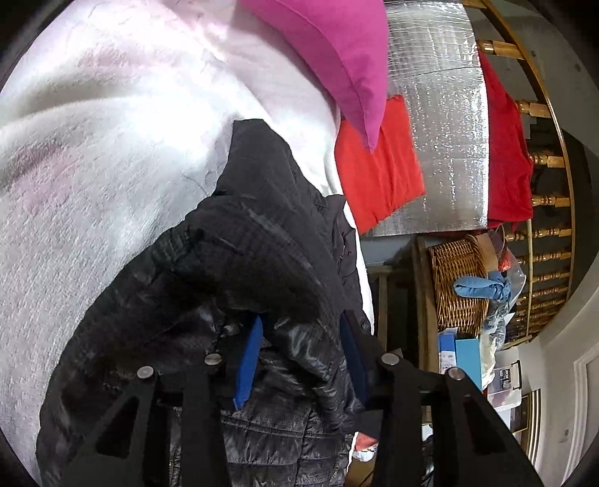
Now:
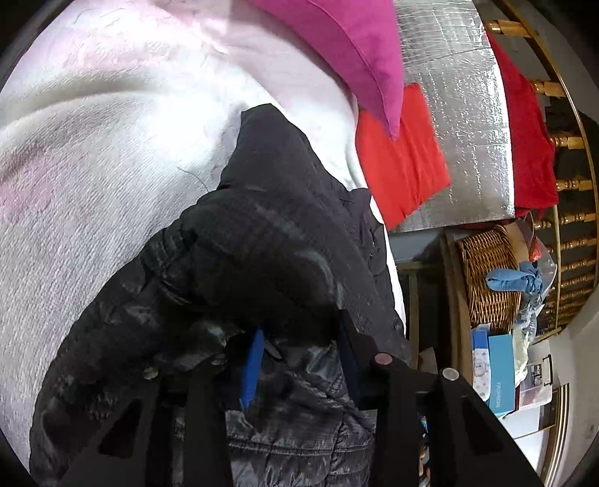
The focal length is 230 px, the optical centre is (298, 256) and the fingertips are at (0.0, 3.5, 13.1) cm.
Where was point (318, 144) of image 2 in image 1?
[300, 151]
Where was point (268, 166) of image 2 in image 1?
[258, 177]
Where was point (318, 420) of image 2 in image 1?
[290, 404]
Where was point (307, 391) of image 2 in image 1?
[280, 376]
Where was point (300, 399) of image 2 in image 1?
[274, 383]
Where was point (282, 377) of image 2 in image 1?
[258, 361]
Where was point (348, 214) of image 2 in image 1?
[322, 219]
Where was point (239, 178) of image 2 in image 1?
[233, 186]
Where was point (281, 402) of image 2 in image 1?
[258, 384]
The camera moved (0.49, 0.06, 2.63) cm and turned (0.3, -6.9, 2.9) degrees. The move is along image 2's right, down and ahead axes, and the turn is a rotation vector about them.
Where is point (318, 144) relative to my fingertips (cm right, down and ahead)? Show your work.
Same point in image 1: (300, 151)
Lens distortion: small
Without the rotation = (300, 151) rotated by (-0.3, 6.9, -2.9) degrees = (322, 151)
Parallax in y = 151 - 144 = 7 px, too small to triangulate
Estimated depth ≈ 30.5 cm
Right of the camera ≈ 2.9 cm
Down from the camera ≈ -16.4 cm
Offset = (right, down, depth) - fingertips = (2.9, -16.4, 30.5) - (0.0, 3.5, 13.1) = (2.9, -19.9, 17.4) cm
If I closed now, would that point be between the fingertips? no
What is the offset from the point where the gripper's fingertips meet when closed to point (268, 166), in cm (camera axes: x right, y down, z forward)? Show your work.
Same point in image 1: (258, 177)
Lens distortion: too large to triangulate
Estimated depth ≈ 13.8 cm
Right of the camera ≈ -1.9 cm
Down from the camera ≈ -5.8 cm
Offset = (right, down, depth) - fingertips = (-1.9, -5.8, 13.8) - (0.0, 3.5, 13.1) = (-1.9, -9.3, 0.7) cm
If I closed now, would that point be between the fingertips? no
